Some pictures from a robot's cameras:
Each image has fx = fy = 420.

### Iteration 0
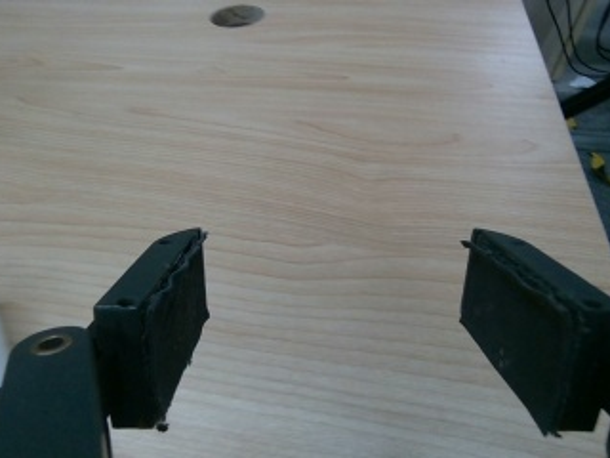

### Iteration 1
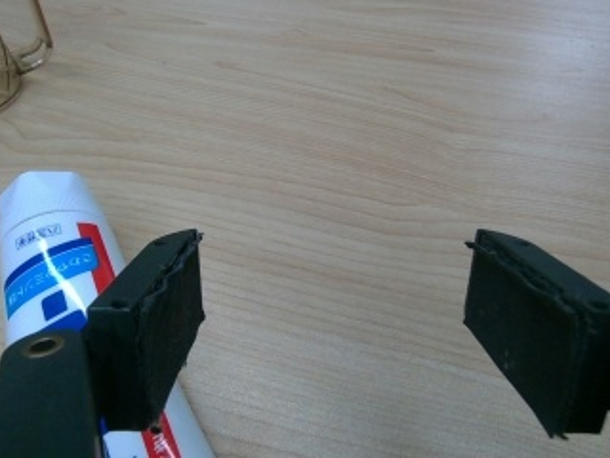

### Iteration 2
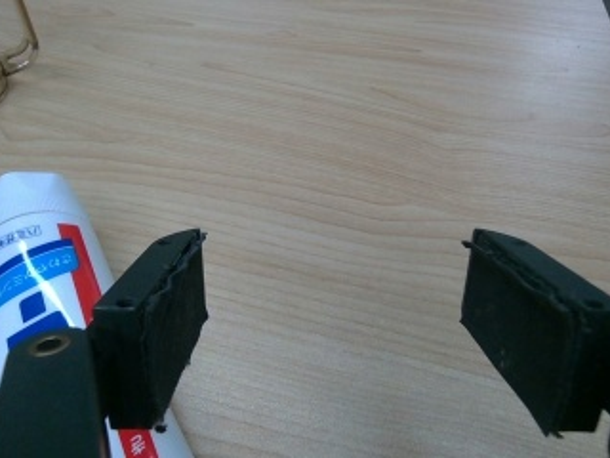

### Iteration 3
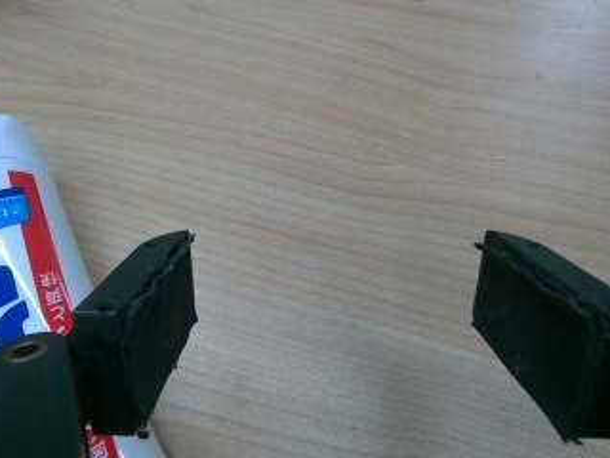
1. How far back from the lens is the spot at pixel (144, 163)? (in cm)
~18.2 cm
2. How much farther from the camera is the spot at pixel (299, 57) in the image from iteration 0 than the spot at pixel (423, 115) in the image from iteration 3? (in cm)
11.0 cm
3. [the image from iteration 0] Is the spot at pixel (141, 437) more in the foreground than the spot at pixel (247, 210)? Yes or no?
yes
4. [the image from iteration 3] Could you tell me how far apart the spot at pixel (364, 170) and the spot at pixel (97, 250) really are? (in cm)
~11.3 cm
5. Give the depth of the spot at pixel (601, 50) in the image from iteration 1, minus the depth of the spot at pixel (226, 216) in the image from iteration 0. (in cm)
8.1 cm
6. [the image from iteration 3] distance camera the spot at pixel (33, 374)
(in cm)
~5.6 cm
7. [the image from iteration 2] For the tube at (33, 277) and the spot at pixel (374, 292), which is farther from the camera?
the spot at pixel (374, 292)
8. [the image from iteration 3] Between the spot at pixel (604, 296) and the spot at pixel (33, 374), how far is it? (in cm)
~8.6 cm
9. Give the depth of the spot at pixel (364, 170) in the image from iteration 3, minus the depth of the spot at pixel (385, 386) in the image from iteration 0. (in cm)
3.1 cm
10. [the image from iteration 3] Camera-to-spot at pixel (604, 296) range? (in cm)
~6.6 cm
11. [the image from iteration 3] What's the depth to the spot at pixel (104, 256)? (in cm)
~15.5 cm
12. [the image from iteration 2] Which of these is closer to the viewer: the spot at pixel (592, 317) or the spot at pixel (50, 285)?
the spot at pixel (592, 317)
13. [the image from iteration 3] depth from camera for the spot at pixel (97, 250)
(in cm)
~15.6 cm
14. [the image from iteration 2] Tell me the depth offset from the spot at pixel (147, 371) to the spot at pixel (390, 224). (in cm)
~12.3 cm
